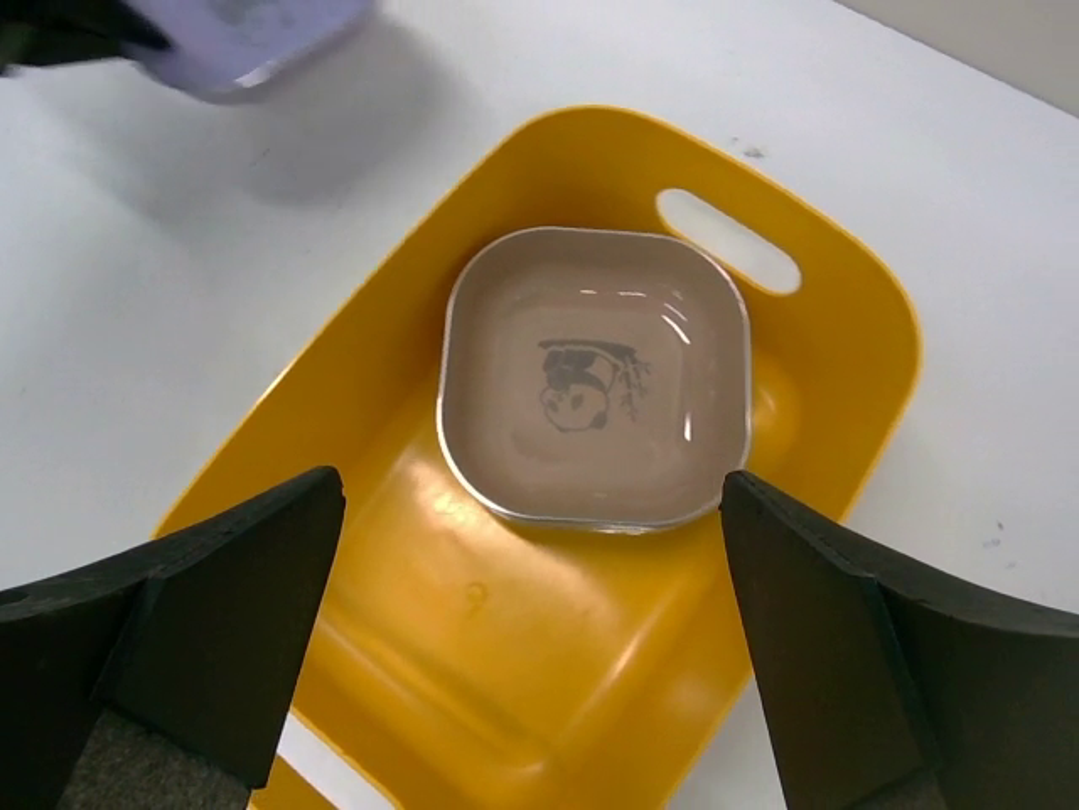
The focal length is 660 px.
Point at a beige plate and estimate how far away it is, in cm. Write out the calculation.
Location: (594, 397)
Edge pixels: (442, 370), (748, 389)
Size in pixels = √((748 - 442)² + (389 - 370)²) = 307 px
Real size ≈ 14.4 cm
Distance = focal length × real size / size in pixels = 660 × 14.4 / 307 = 31.0 cm
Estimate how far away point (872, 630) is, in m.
0.079
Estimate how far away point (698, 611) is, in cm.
33.5
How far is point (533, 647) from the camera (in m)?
0.341
